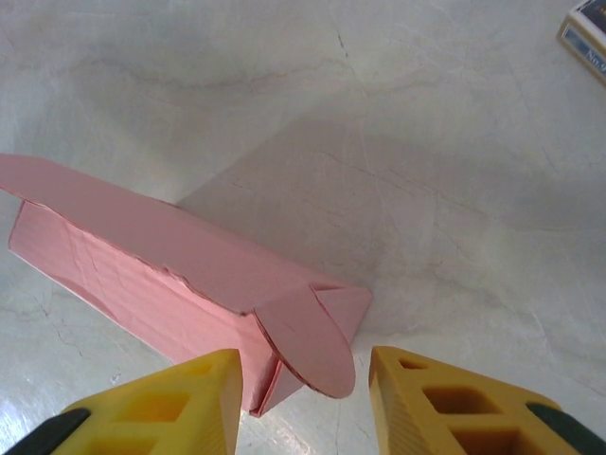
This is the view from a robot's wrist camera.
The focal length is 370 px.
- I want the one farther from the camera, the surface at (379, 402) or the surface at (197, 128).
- The surface at (197, 128).
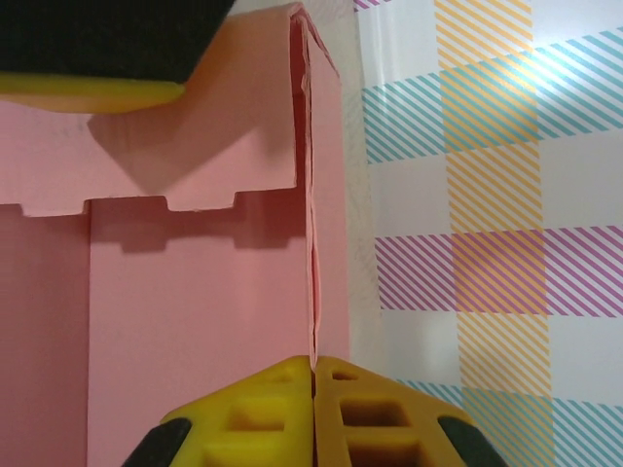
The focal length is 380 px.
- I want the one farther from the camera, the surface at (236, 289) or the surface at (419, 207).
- The surface at (419, 207).
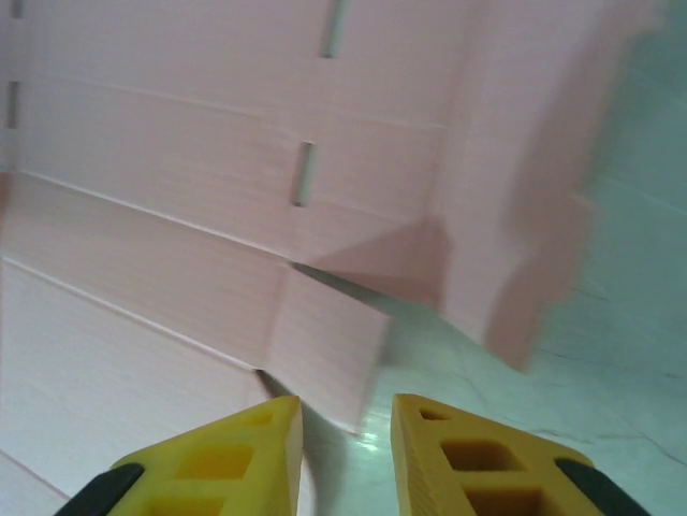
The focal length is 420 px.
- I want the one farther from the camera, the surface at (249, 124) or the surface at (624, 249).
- The surface at (249, 124).
